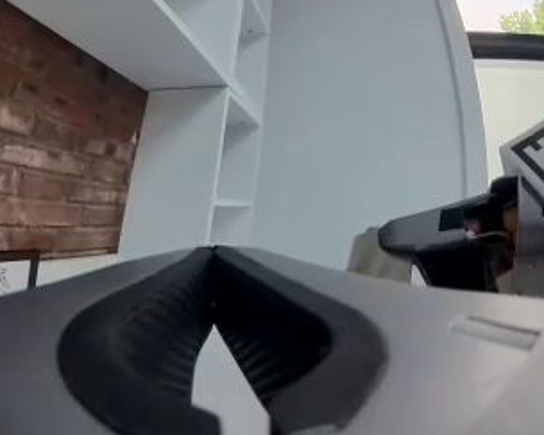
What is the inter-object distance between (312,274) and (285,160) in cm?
105.6

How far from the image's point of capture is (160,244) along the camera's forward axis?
1.890 feet

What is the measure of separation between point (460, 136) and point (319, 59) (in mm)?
682

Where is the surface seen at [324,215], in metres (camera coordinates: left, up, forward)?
(-0.206, 0.003, 1.103)

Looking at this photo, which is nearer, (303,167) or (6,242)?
(6,242)

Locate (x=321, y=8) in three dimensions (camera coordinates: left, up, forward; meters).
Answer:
(-0.293, 0.987, 1.061)

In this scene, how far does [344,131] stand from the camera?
107.4 cm

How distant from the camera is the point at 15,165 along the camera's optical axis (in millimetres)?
365

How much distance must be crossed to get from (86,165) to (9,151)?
0.653 ft

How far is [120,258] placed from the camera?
0.605m

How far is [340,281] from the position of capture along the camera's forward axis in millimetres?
92

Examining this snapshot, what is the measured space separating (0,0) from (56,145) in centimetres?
31.6

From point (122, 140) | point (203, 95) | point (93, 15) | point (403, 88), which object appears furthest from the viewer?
point (403, 88)

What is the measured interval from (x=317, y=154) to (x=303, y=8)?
2.500 feet

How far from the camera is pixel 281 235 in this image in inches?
44.63

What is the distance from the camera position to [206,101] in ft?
1.779

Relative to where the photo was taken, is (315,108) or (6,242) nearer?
(6,242)

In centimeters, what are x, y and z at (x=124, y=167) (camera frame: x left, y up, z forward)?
(40.4, 11.9, 66.8)

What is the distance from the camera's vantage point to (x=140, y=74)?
490 millimetres

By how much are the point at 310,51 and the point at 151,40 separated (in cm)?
95.1

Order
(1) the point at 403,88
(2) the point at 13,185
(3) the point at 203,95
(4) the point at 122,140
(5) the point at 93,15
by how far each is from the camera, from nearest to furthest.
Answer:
(5) the point at 93,15 → (2) the point at 13,185 → (3) the point at 203,95 → (4) the point at 122,140 → (1) the point at 403,88

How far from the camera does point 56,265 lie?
0.444 metres

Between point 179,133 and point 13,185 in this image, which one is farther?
point 179,133
